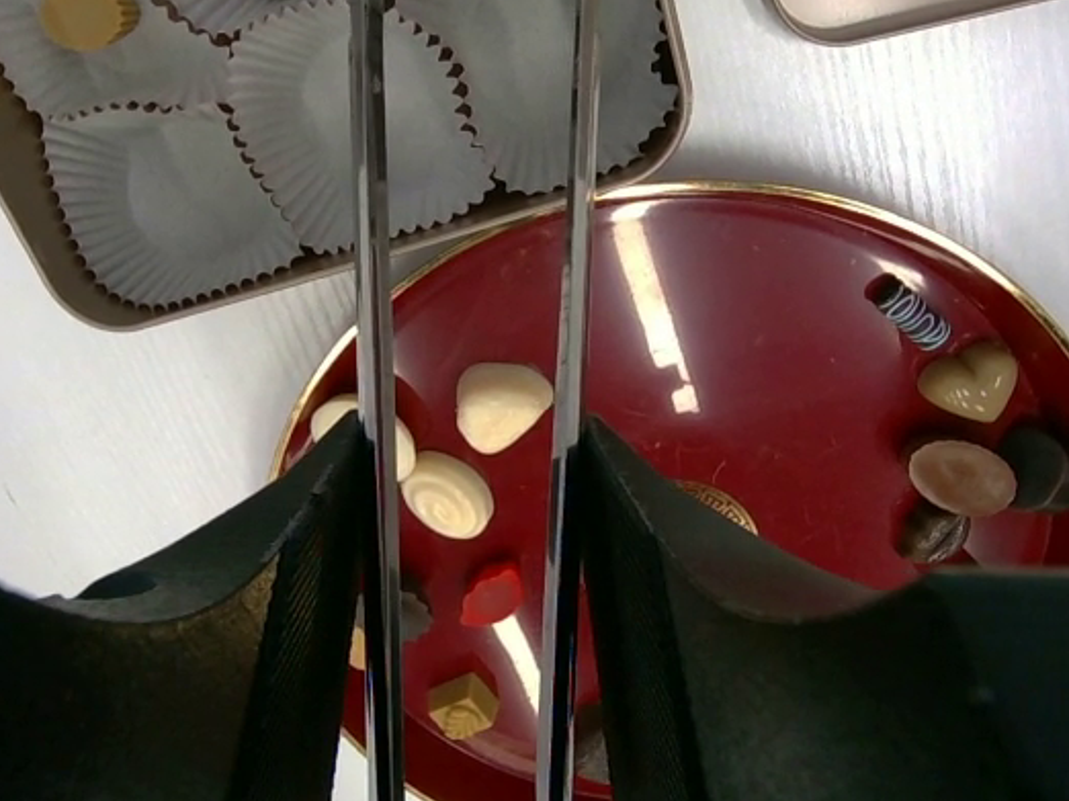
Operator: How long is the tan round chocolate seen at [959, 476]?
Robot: 36 mm
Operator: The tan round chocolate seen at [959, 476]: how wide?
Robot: 23 mm
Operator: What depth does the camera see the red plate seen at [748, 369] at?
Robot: 277 mm
